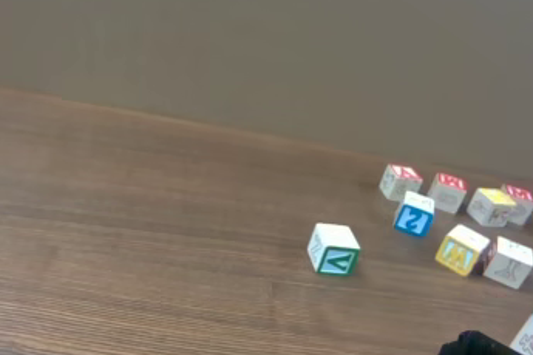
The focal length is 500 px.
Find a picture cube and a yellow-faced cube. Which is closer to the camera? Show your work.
Picture cube: pixel (331, 249), depth ≈ 39.3 cm
Yellow-faced cube: pixel (462, 247), depth ≈ 43.4 cm
Compare the depths: 39.3 < 43.4
Closer: picture cube
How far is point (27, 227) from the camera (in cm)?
39.0
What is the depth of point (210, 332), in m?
0.331
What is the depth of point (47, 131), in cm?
52.8
